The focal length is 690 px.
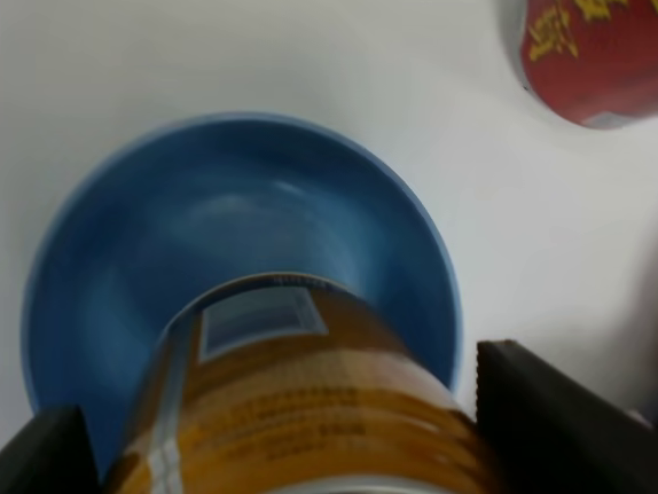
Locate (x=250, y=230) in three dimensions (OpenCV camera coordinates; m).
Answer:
(-0.024, -0.005, 0.208)

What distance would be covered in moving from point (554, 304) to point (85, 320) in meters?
0.14

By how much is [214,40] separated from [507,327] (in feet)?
0.41

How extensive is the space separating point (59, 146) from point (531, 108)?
0.472ft

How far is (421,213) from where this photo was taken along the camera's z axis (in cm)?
20.9

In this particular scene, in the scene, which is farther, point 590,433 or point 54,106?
point 54,106

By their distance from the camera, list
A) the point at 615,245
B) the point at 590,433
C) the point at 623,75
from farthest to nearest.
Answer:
the point at 615,245 → the point at 623,75 → the point at 590,433

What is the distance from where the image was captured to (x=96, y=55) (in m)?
0.20

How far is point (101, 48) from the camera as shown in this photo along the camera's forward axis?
0.21 metres

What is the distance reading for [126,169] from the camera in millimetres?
197

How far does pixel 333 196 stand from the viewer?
0.21 m

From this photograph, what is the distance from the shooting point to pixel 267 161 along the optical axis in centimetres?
20.4

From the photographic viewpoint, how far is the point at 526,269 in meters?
0.22

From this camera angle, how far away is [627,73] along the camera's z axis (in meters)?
0.17

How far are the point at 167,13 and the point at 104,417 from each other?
0.12 m

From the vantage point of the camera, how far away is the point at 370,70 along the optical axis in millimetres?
215

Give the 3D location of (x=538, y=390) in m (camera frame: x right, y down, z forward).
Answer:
(0.029, 0.020, 0.097)

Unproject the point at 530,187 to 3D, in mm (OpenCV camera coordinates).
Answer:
(63, -19, 218)

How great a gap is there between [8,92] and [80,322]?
0.229ft

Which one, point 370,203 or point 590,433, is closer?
point 590,433

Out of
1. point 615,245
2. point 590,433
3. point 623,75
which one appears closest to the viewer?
point 590,433

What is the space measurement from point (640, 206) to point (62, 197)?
0.580ft

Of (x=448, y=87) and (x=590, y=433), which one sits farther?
(x=448, y=87)
